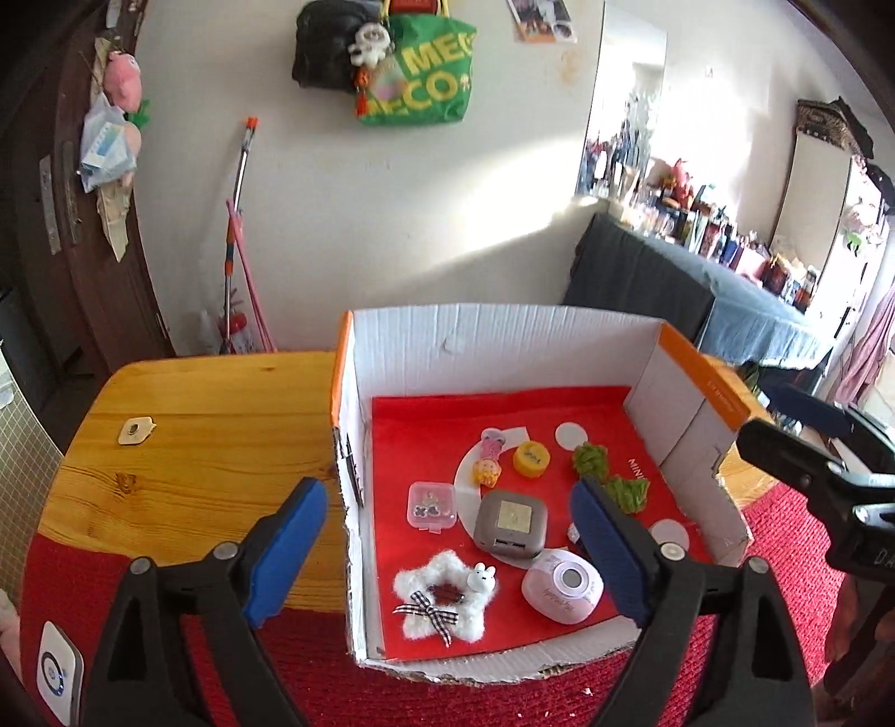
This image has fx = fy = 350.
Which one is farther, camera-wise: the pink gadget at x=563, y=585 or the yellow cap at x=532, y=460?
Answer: the yellow cap
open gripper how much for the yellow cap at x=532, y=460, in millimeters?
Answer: 31 mm
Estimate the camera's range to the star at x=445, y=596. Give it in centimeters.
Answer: 18.6 cm
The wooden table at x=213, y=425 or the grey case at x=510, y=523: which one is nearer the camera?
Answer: the grey case
